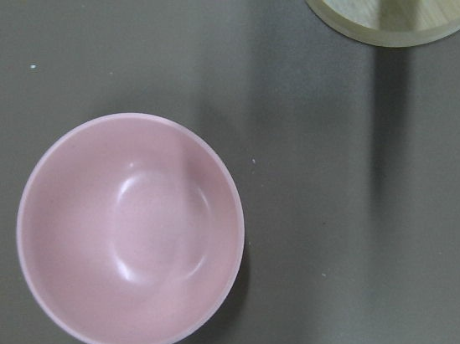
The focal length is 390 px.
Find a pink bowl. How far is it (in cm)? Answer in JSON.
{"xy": [131, 218], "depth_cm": 27.3}
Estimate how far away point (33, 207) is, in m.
0.232
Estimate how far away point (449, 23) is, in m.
0.250
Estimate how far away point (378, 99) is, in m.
0.262
